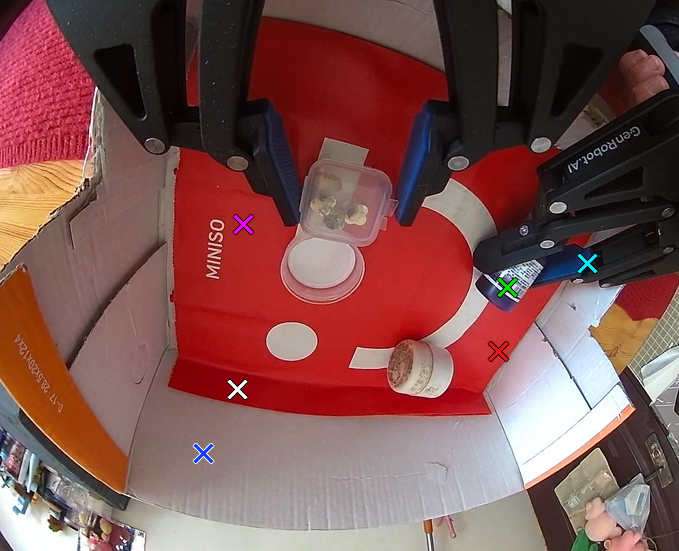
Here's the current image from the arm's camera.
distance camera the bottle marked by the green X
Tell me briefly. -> Roughly 13.1 cm from the viewpoint.
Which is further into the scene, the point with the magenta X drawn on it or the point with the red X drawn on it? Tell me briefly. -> The point with the red X drawn on it, by depth.
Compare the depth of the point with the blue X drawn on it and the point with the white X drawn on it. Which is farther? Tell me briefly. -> That's the point with the white X drawn on it.
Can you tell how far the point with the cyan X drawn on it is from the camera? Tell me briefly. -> Roughly 11.2 cm from the viewpoint.
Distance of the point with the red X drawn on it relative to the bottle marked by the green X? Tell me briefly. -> Roughly 9.8 cm.
